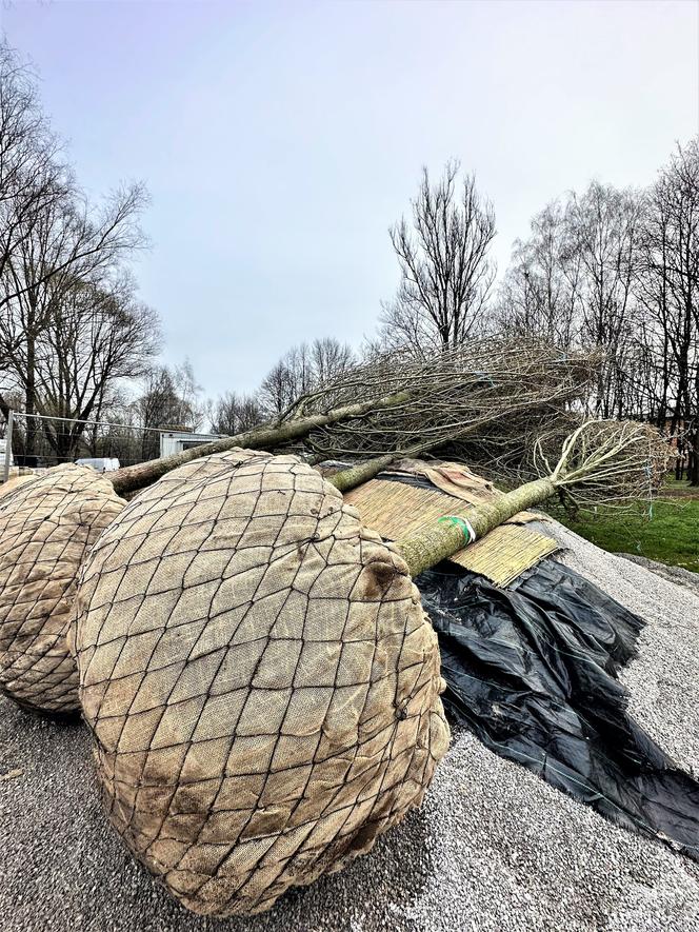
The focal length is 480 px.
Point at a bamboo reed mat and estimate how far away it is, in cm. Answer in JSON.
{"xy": [435, 504], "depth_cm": 288.1}
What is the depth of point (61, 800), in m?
1.497
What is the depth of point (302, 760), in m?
1.054
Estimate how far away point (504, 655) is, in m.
1.988
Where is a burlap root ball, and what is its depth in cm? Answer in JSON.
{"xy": [255, 681], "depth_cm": 107.0}
